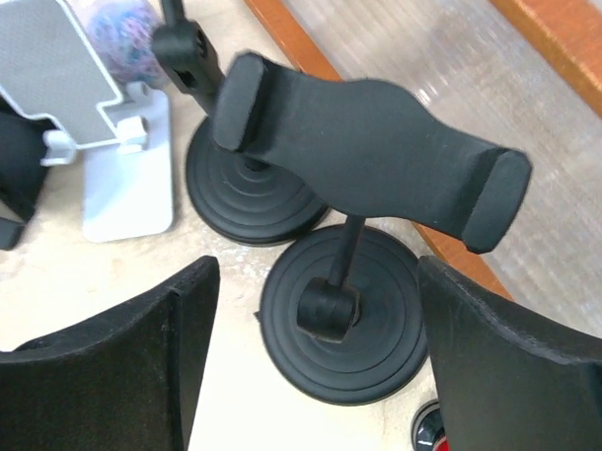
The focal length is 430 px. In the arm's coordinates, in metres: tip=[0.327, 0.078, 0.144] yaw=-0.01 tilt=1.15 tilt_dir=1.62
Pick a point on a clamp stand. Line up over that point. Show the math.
Clamp stand: at (255, 203)
Spot straight below the gripper: (347, 295)
Gap right in the picture ≈ -0.059 m
Gap up in the picture ≈ 0.059 m
Picture right, in the arm's axes = (cos(yaw), sin(yaw)) = (cos(-0.01), sin(-0.01)) = (1.000, -0.010)
Picture up, in the arm's axes = (-sin(yaw), cos(yaw)) = (0.010, 1.000)
Move = gap right × picture right + gap up × picture up = -0.059 × (1.000, -0.010) + 0.059 × (0.010, 1.000) = (-0.058, 0.060) m
Target = tip + move = (0.327, 0.078) + (-0.058, 0.060) = (0.269, 0.138) m
Distance to move = √((-0.058)² + 0.060²) = 0.083 m
Lined up before the move (within 0.02 m)? 0.083 ≥ 0.02, so no
